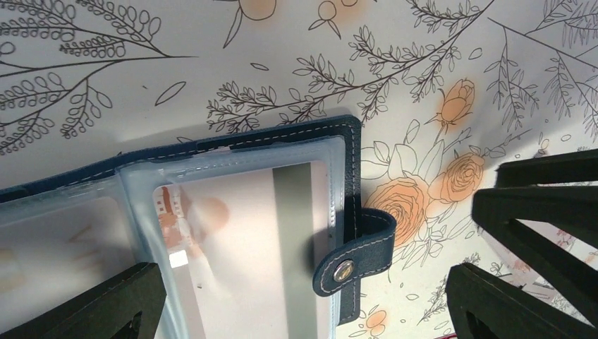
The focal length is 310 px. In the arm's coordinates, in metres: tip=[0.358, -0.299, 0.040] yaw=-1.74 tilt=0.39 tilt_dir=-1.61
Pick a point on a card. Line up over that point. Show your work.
Card: at (240, 233)
Spot straight below the gripper: (288, 249)
Gap right in the picture ≈ -0.016 m
Gap up in the picture ≈ 0.010 m
Picture right, in the arm's axes = (cos(yaw), sin(yaw)) = (cos(-1.74), sin(-1.74)) = (-0.168, -0.986)
Picture up, in the arm's axes = (-sin(yaw), cos(yaw)) = (0.986, -0.168)
Move = gap right · picture right + gap up · picture up = -0.016 · (-0.168, -0.986) + 0.010 · (0.986, -0.168) = (0.013, 0.014) m
Target = tip + move = (0.358, -0.299) + (0.013, 0.014) = (0.371, -0.285) m
Distance to move = √(0.013² + 0.014²) = 0.019 m
Lined up before moving (within 0.02 m)? 0.019 < 0.02, so yes
